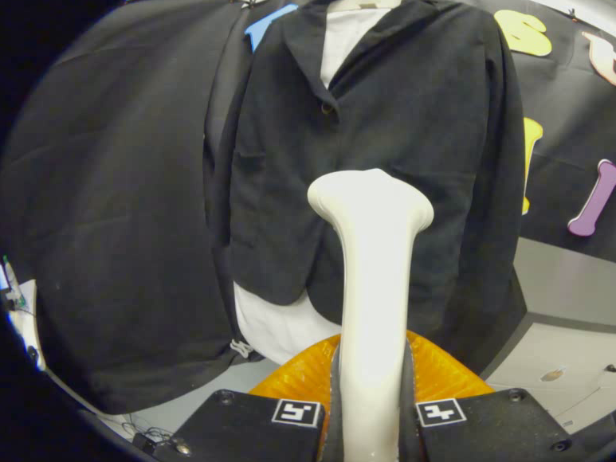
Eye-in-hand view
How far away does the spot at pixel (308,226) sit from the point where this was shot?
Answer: 33.7 cm
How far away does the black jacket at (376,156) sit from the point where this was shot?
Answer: 28.3 cm
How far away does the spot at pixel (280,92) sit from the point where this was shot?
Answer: 32.4 cm
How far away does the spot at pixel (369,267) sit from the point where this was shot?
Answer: 12.4 cm
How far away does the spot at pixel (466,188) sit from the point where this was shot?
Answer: 24.7 cm
